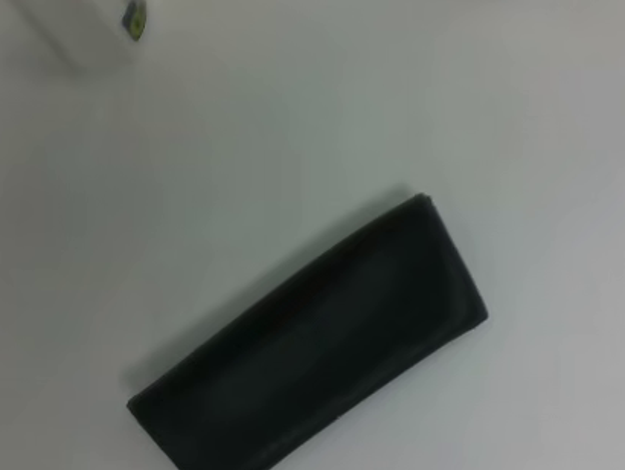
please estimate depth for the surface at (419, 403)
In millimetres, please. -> The depth is 473 mm.
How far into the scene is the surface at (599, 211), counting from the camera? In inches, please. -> Close to 19 in.
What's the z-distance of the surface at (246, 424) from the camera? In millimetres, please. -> 453 mm or so.
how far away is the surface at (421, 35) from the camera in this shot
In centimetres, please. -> Close to 52 cm.
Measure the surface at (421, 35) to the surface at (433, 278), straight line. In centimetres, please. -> About 15 cm, straight-line.
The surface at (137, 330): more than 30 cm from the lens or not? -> Yes.
